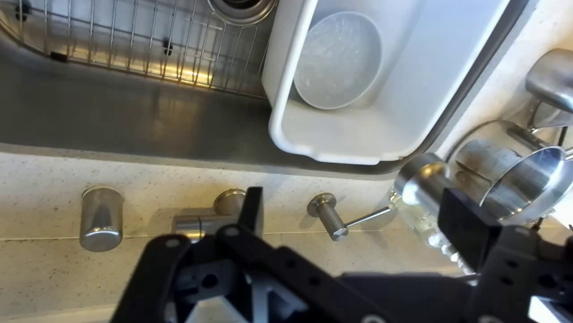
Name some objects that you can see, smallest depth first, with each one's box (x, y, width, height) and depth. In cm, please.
metal cup: [526, 49, 47, 64]; 51.9 cm
metal wire sink rack: [0, 0, 274, 98]; 55.6 cm
stainless steel sink: [0, 0, 536, 179]; 58.0 cm
white bowl: [294, 12, 88, 97]; 58.6 cm
white plastic basin: [262, 0, 247, 165]; 58.8 cm
stainless steel pot: [448, 121, 125, 104]; 60.4 cm

